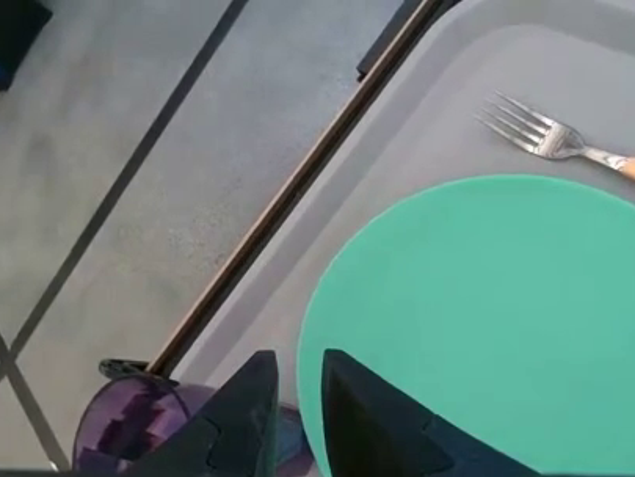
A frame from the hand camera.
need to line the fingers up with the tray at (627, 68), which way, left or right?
Easy: right.
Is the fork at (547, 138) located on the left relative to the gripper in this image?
no
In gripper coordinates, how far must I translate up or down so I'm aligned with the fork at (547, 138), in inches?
Move the gripper 1.3 inches up.
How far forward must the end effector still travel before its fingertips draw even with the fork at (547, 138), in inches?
Something like 9.8 inches.
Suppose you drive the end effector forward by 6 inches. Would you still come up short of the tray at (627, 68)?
yes
